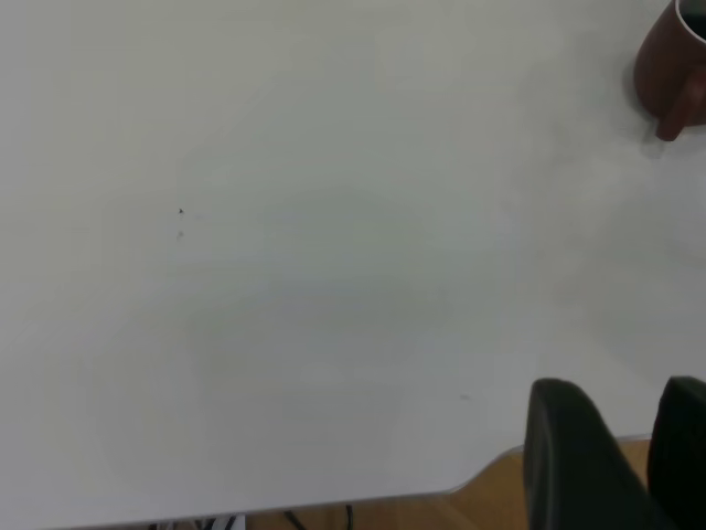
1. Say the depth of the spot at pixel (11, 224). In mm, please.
approximately 535 mm
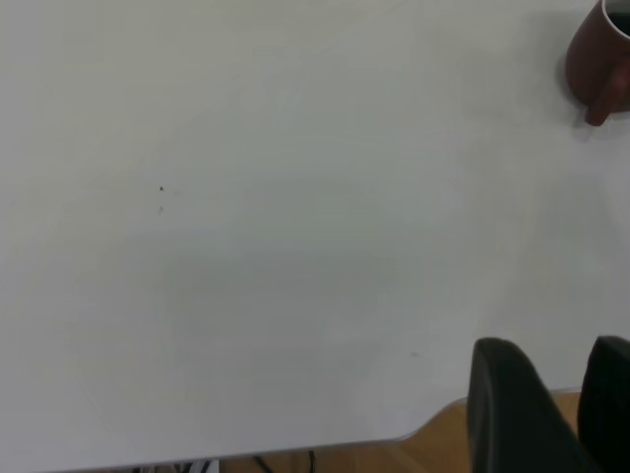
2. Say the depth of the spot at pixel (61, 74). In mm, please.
approximately 597 mm
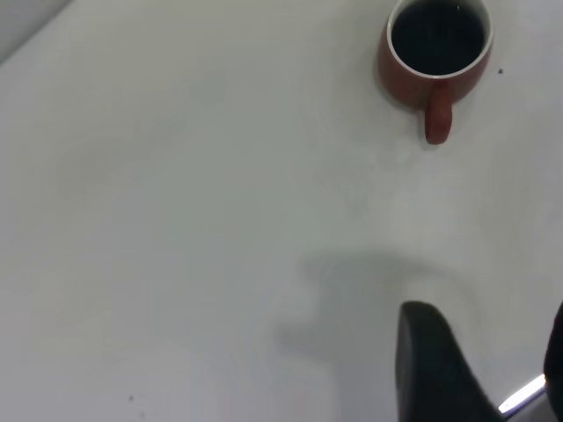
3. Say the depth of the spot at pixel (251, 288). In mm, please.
approximately 530 mm
